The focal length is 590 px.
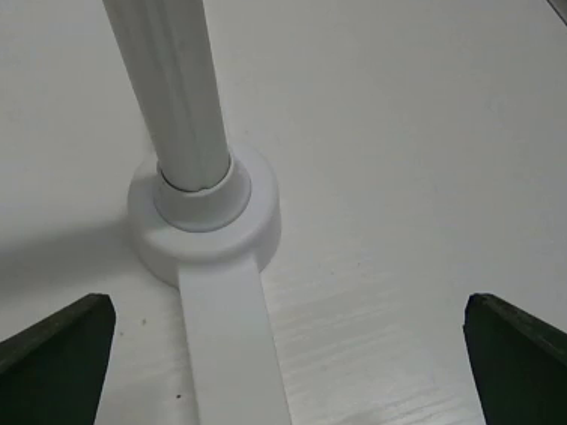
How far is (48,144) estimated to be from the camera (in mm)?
261

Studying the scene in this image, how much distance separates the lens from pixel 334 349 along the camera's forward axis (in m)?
0.219

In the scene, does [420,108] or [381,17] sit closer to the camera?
[420,108]

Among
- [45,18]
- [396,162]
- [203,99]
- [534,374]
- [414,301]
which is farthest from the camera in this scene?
[45,18]

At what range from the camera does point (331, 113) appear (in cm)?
28.1

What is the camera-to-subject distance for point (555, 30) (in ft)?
1.062

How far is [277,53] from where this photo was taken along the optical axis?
299 millimetres

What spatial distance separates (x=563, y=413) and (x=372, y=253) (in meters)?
0.148

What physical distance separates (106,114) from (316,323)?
136 mm

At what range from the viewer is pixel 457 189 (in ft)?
0.857

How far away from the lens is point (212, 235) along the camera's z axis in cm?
21.4

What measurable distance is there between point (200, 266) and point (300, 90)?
0.370 ft

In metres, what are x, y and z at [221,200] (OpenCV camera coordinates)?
(-0.022, -0.004, 0.209)

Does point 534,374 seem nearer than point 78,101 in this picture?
Yes

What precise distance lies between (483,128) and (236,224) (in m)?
0.138

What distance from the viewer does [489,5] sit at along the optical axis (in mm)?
331

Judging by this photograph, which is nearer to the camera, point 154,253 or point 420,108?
point 154,253

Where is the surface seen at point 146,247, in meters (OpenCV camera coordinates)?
(-0.051, 0.013, 0.221)

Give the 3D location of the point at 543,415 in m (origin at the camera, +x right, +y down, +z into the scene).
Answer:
(0.046, 0.036, 0.102)

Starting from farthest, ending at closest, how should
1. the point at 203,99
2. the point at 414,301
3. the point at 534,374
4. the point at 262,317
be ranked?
the point at 414,301 → the point at 262,317 → the point at 203,99 → the point at 534,374

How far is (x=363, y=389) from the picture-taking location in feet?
0.695

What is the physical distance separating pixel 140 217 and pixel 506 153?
0.552 feet
